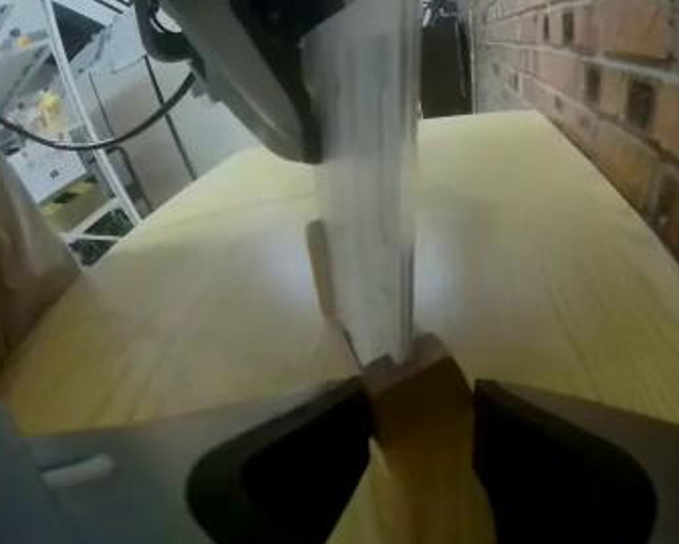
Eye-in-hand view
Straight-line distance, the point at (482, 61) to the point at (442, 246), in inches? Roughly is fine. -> 59
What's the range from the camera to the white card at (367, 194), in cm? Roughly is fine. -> 8
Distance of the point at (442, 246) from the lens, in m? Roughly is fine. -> 0.21
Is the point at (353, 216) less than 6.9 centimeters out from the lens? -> No.
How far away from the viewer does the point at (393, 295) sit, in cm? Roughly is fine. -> 8
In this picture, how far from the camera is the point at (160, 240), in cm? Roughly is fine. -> 37
